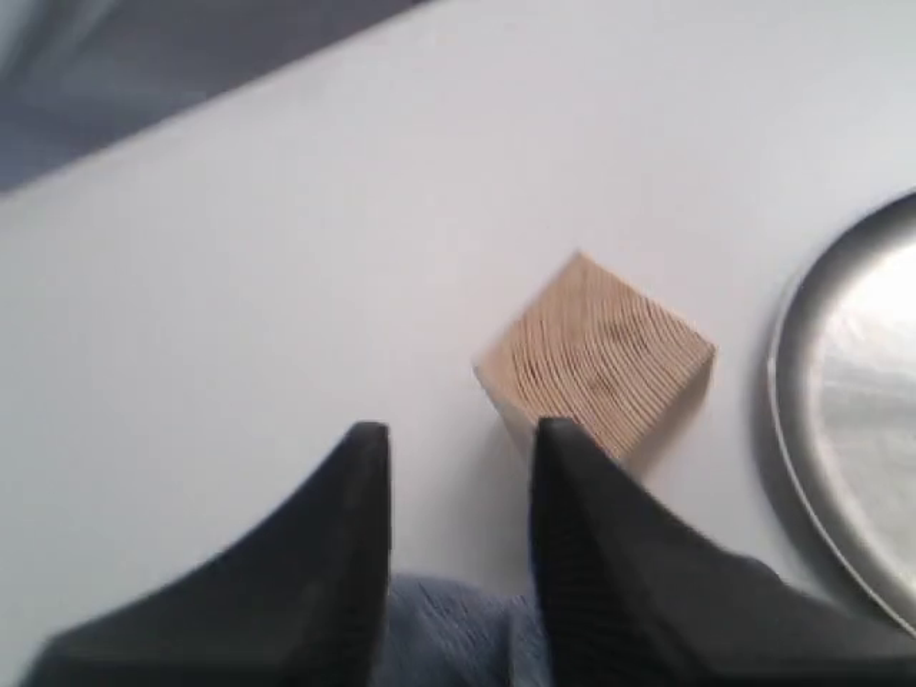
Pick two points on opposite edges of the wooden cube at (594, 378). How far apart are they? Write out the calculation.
Physical span: about 10.1 cm
Opposite edges: (517, 317), (670, 440)
Apparent span = sqrt((670 - 517)^2 + (440 - 317)^2) = 196 px
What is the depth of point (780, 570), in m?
0.344
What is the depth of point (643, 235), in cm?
43.9
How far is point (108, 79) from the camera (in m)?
0.977
